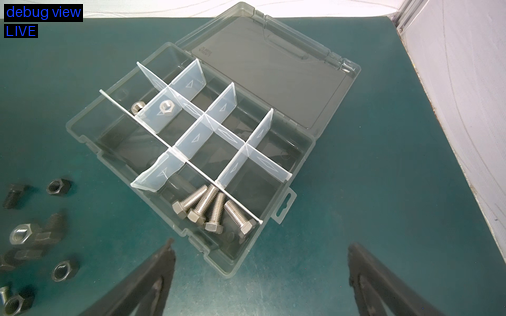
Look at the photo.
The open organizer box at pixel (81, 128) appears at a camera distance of 26.5 cm.
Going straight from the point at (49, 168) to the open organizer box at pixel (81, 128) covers 8.8 cm.
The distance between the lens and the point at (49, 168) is 28.0 cm.
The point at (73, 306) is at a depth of 21.9 cm.
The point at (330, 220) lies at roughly 26.4 cm from the camera.
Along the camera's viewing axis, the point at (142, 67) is 28.3 cm out.
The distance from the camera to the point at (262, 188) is 27.6 cm.
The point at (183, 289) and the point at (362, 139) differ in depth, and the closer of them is the point at (183, 289).
